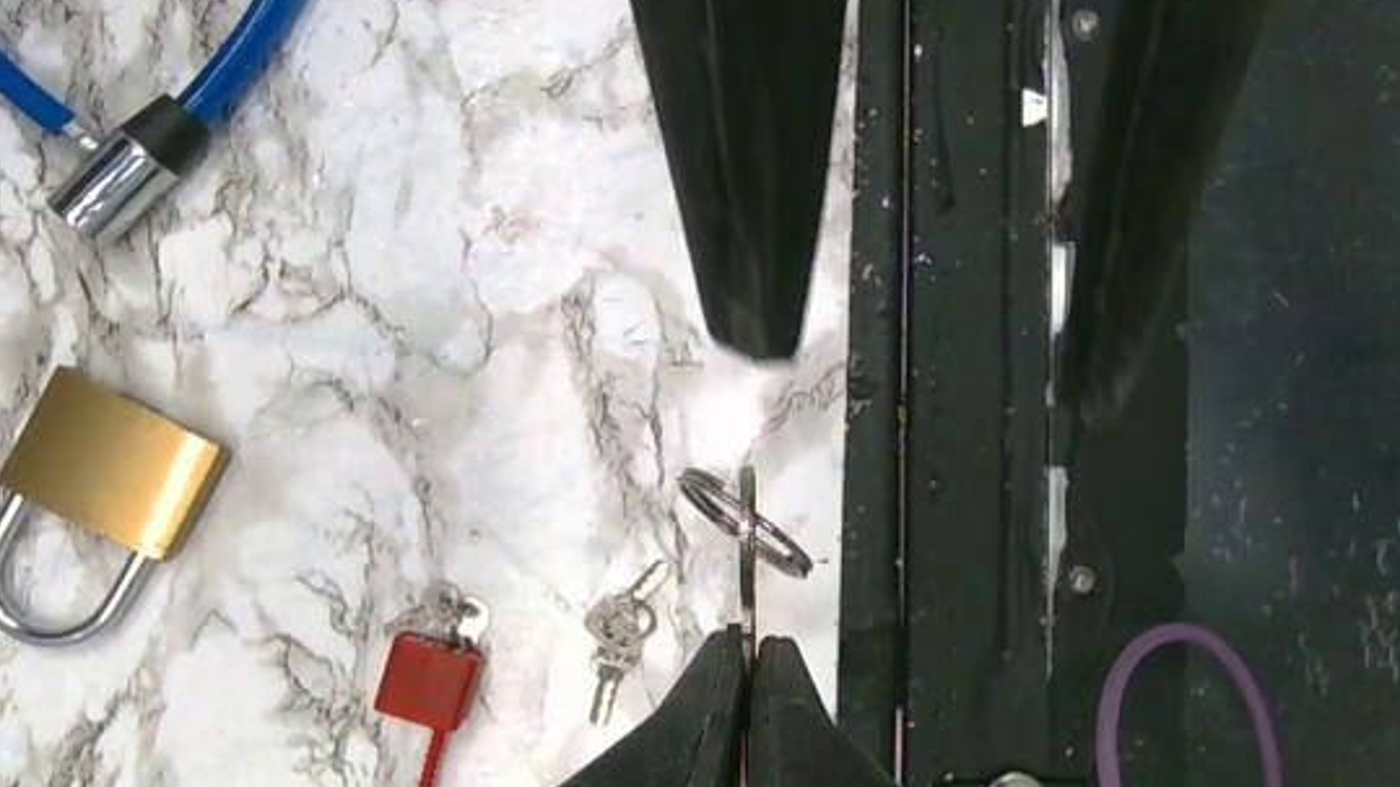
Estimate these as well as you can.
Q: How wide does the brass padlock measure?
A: 6.2 cm.
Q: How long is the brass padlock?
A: 10.3 cm.
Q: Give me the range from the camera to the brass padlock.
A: 37.8 cm.
